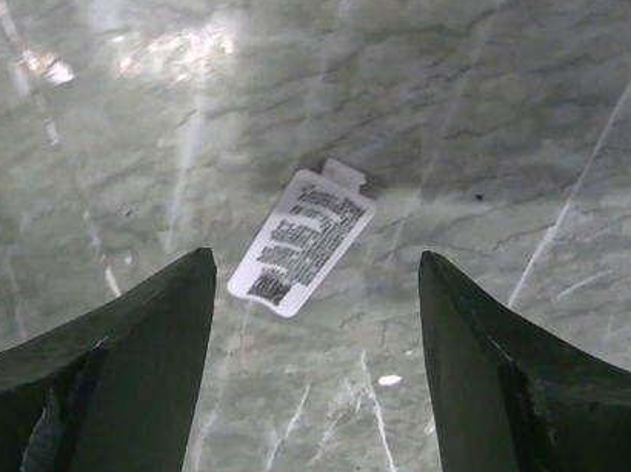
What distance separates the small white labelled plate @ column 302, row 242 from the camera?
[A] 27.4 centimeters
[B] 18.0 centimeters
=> B
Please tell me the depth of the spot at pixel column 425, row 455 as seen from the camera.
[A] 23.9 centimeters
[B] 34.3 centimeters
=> A
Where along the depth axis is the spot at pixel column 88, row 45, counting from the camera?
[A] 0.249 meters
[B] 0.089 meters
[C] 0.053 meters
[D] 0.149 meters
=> D
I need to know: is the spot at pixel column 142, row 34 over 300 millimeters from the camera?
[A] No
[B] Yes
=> A
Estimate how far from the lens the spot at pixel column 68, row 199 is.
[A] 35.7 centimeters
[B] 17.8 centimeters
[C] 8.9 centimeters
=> B
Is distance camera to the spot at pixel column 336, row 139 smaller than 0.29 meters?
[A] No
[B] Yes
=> B
